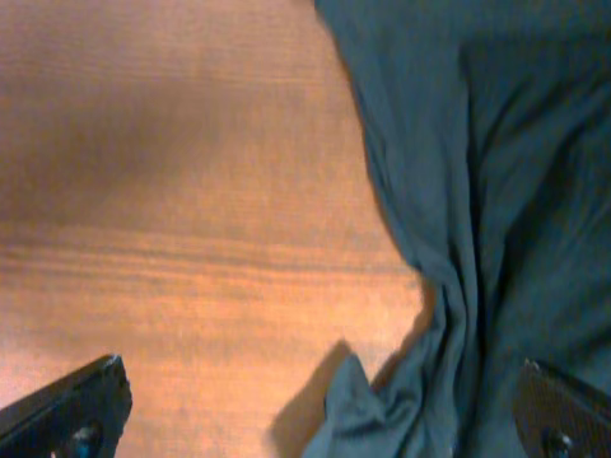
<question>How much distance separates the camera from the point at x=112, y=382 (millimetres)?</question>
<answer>The point at x=112, y=382 appears at a camera distance of 90 mm.</answer>
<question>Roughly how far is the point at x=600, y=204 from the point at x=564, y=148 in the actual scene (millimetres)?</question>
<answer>The 3D distance between the point at x=600, y=204 and the point at x=564, y=148 comes to 53 mm.</answer>
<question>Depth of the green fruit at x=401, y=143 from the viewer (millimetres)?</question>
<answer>I don't see the green fruit anywhere in the frame.</answer>
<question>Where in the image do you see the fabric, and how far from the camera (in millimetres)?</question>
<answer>x=554, y=191, 325 mm</answer>
